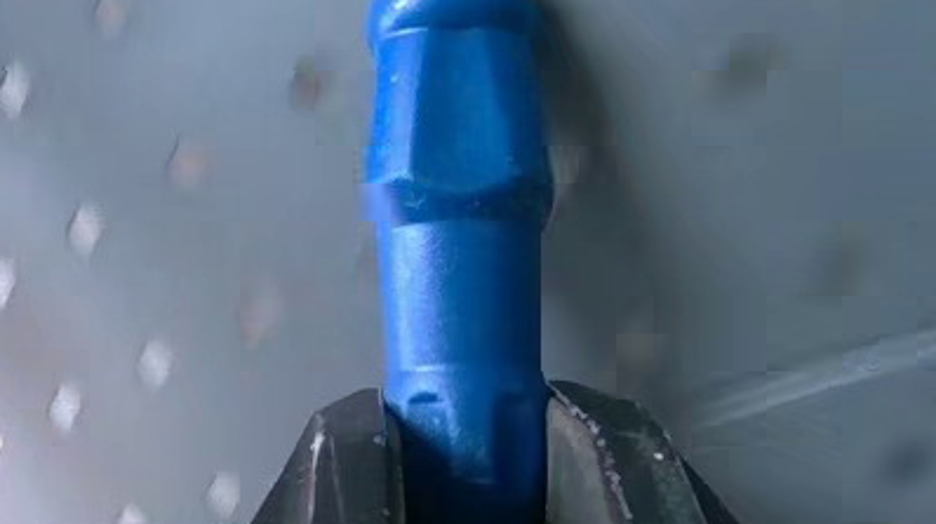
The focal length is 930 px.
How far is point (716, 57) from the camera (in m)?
0.101
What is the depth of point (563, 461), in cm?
8.7
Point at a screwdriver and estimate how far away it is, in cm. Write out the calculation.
Pixel: (455, 175)
Endpoints: (387, 401), (547, 399)
Span in pixels = √((547 - 387)² + (401 - 399)²) = 160 px
Physical span ≈ 1.6 cm
Distance from the camera = focal length · physical span / span in pixels = 930 · 1.6 / 160 = 9.3 cm
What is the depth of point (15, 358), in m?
0.151
